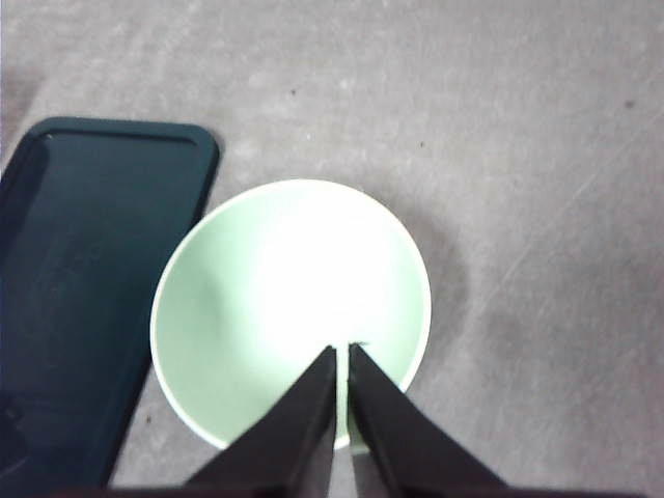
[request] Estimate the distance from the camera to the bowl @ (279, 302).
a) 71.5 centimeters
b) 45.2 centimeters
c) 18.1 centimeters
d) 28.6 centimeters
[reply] d
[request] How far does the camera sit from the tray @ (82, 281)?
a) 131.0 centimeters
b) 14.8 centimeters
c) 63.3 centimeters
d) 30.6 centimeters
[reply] d
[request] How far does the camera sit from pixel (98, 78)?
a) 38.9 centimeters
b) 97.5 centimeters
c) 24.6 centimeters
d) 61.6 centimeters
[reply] a
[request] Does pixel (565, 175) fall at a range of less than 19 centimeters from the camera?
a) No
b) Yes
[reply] a
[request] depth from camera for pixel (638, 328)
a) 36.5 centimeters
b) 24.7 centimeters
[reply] b
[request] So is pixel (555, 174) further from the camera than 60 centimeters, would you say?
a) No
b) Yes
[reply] a
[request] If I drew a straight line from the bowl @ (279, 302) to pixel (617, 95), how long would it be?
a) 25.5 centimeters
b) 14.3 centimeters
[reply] a
